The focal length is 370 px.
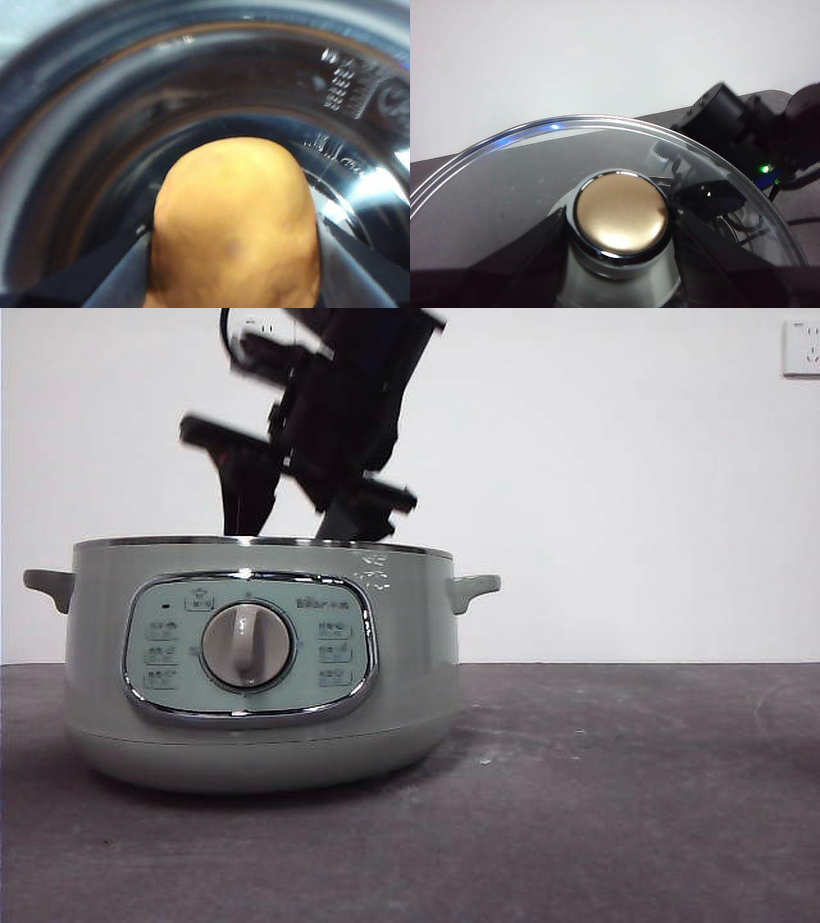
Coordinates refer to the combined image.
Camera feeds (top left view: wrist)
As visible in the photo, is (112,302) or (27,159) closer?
(112,302)

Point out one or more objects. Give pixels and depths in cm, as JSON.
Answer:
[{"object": "potato", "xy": [235, 237], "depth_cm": 10.6}]

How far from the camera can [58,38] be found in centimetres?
15.2

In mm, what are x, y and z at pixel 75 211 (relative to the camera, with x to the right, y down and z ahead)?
(-57, 25, 170)

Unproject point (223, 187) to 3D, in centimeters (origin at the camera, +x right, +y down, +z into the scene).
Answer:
(0.6, 1.0, 11.0)

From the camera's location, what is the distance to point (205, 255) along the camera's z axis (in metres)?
0.107

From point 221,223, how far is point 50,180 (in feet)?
0.288

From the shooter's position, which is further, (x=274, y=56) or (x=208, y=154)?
(x=274, y=56)

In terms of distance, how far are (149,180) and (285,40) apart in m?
0.088

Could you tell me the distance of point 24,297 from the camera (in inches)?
2.54

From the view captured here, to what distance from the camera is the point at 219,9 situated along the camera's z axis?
14.8 cm

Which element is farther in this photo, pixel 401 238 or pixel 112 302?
pixel 401 238

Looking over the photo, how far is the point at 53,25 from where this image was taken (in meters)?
0.155

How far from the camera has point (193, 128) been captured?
0.177 metres

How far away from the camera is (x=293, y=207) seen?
4.46 inches

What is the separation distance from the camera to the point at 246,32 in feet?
0.493

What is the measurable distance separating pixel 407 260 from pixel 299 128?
77 mm

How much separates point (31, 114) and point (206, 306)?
0.102 metres
